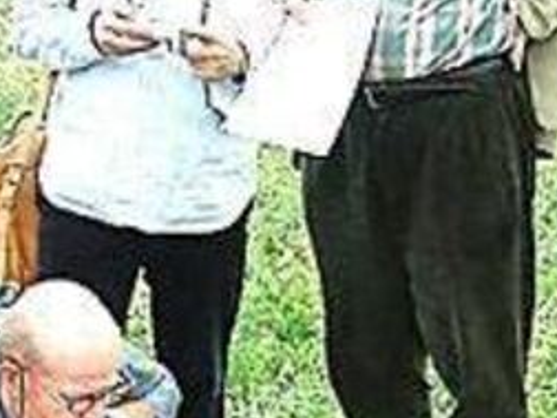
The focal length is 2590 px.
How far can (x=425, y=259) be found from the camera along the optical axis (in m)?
4.51

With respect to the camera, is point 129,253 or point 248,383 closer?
point 129,253

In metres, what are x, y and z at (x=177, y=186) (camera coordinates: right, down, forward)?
(-0.18, -0.04, 4.76)

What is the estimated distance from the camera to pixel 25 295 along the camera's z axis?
13.1 ft

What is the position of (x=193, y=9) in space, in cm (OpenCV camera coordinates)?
(-16, -37, 478)

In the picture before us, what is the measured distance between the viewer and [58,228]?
15.9 ft

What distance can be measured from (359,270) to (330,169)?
19 centimetres

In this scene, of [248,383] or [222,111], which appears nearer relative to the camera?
[222,111]

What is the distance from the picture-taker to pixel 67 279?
15.8 feet

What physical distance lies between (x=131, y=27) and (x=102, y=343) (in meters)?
1.03

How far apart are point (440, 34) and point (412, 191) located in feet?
0.93

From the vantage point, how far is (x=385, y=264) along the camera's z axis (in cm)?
461

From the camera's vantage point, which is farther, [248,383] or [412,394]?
[248,383]

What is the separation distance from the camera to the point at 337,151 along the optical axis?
4604mm

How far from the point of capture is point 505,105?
14.6ft

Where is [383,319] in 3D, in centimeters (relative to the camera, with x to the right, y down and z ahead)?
(19, 20, 467)

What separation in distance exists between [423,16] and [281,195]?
4.09 meters

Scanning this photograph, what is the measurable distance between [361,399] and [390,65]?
0.68 metres

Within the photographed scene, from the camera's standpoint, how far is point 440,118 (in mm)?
4440

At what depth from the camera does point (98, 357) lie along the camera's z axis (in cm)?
380

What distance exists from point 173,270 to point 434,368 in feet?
1.75
